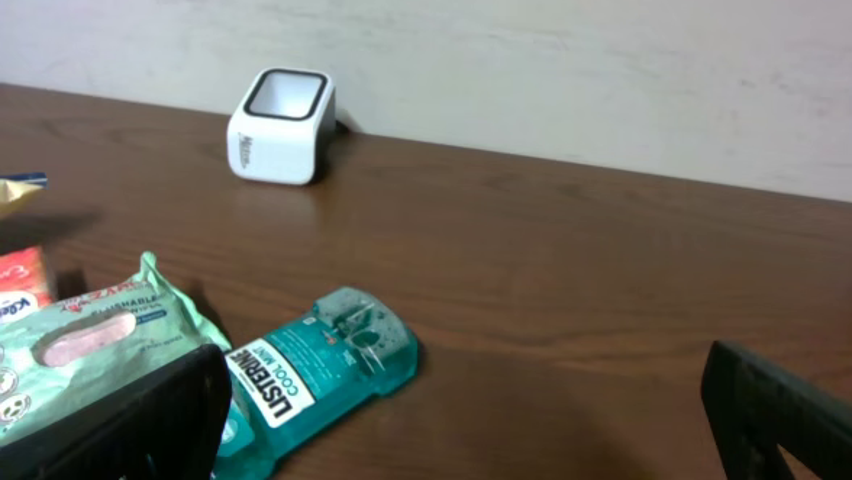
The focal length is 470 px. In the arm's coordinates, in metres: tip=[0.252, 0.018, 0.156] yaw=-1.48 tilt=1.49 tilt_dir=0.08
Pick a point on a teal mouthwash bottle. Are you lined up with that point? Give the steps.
Teal mouthwash bottle: at (336, 358)
Spot straight below the gripper: below the image
Error right in the image ~ -0.059 m
Error up in the image ~ 0.126 m
Image right, in the arm's axes = (cos(yaw), sin(yaw)) = (cos(-1.48), sin(-1.48)) = (0.091, -0.996)
Image up, in the arm's axes = (-sin(yaw), cos(yaw)) = (0.996, 0.091)
Move = error right * image right + error up * image up = -0.059 * (0.091, -0.996) + 0.126 * (0.996, 0.091) = (0.120, 0.070) m
New position = tip + move = (0.252, 0.018) + (0.120, 0.070) = (0.372, 0.088) m
Length of the move = sqrt(0.120**2 + 0.070**2) = 0.139 m
Lined up (within 0.02 m)? 0.139 >= 0.02, so no
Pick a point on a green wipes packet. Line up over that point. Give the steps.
Green wipes packet: at (92, 342)
Spot straight below the gripper: below the image
Error right in the image ~ -0.187 m
Error up in the image ~ 0.117 m
Image right, in the arm's axes = (cos(yaw), sin(yaw)) = (cos(-1.48), sin(-1.48)) = (0.091, -0.996)
Image up, in the arm's axes = (-sin(yaw), cos(yaw)) = (0.996, 0.091)
Move = error right * image right + error up * image up = -0.187 * (0.091, -0.996) + 0.117 * (0.996, 0.091) = (0.100, 0.197) m
New position = tip + move = (0.252, 0.018) + (0.100, 0.197) = (0.352, 0.215) m
Length of the move = sqrt(0.100**2 + 0.197**2) = 0.221 m
Lined up to begin with (within 0.02 m)? 0.221 >= 0.02, so no
